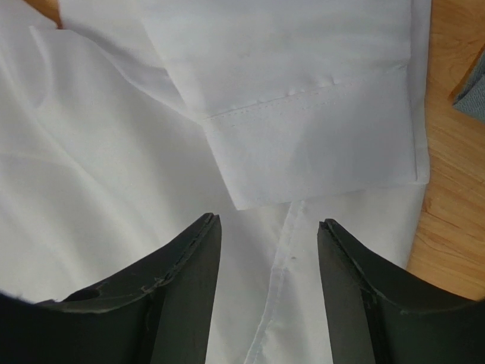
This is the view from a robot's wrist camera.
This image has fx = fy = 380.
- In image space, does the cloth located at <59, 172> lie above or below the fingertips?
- above
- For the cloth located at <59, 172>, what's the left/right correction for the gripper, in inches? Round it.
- left by 5 in
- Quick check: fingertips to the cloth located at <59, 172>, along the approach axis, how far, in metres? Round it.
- 0.07 m
